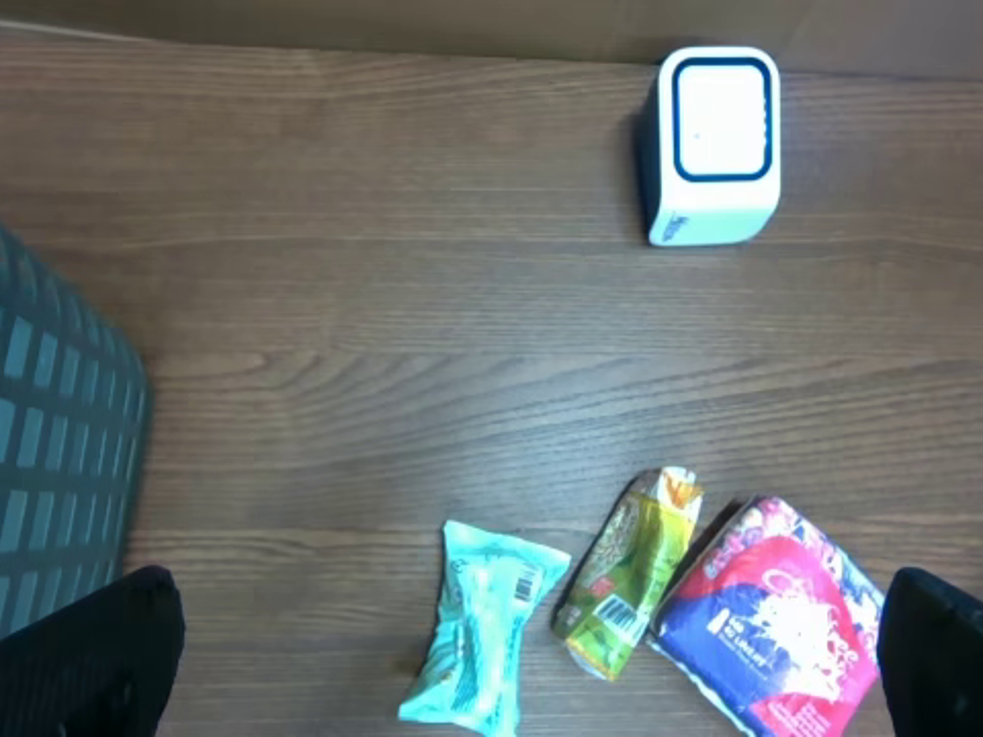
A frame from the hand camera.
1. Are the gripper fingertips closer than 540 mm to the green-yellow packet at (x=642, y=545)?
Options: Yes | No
Yes
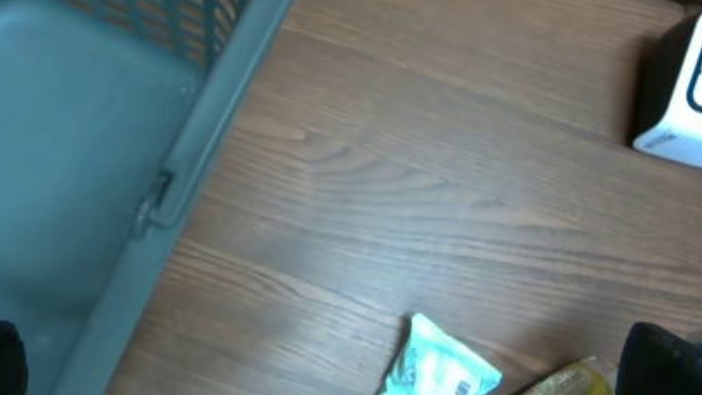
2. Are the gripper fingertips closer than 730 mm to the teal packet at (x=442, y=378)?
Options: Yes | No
Yes
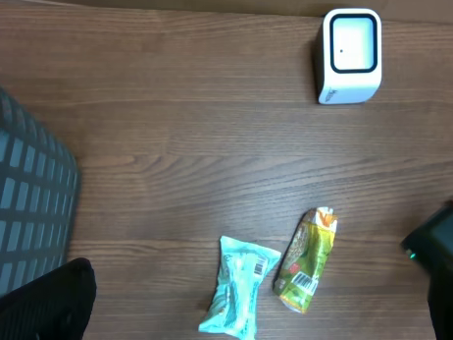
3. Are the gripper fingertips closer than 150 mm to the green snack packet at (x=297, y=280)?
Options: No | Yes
No
